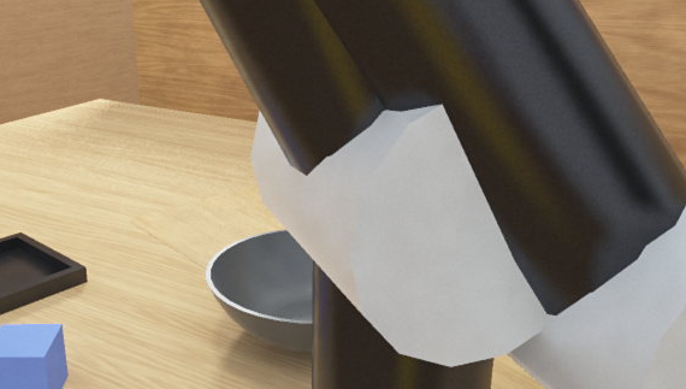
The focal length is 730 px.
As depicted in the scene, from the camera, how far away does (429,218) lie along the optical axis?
229 millimetres

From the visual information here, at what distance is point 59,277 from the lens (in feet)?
1.824

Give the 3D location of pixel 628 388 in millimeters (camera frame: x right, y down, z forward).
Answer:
(85, 58, 228)

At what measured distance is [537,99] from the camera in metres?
0.216

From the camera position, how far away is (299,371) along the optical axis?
470 millimetres

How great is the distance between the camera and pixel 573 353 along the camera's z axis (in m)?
0.249

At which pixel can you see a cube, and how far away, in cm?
(24, 367), 40.9 cm

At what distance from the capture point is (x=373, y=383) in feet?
0.904

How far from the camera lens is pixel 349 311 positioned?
0.271m

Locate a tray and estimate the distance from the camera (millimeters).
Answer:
(0, 276), 576 millimeters

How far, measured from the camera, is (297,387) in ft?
1.490
